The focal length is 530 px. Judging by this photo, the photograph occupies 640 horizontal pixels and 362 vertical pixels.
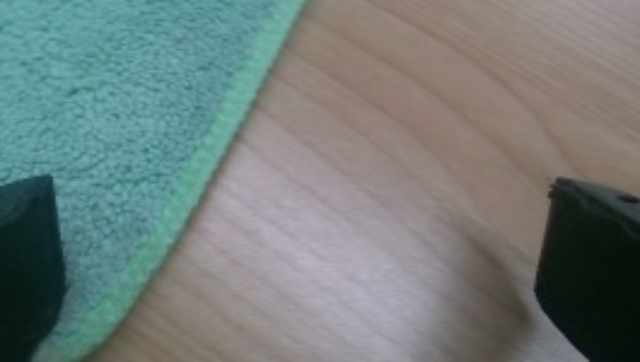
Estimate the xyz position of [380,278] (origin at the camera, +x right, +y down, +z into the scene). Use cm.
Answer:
(1.2, 1.9, 10.8)

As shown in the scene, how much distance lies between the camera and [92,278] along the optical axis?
0.097 meters

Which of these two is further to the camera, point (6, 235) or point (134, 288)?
point (134, 288)

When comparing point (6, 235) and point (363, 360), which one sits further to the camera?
point (363, 360)

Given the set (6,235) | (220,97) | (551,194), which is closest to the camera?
(6,235)

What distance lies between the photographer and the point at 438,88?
12.5 centimetres

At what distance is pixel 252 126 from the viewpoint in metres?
0.114

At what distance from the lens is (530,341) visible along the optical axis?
10.9 cm

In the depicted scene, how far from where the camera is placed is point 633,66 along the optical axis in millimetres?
137

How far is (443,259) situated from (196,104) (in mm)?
61

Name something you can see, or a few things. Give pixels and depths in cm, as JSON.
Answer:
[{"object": "cloth", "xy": [8, 34], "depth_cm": 9.7}]

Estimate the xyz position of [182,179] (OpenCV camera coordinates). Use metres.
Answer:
(-0.029, 0.000, 0.107)

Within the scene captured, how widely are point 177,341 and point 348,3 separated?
87 mm

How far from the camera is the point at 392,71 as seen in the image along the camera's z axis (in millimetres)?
125

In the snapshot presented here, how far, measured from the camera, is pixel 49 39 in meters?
0.098

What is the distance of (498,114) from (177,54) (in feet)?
0.241

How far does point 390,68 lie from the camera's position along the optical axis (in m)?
0.125

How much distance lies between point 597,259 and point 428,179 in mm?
41
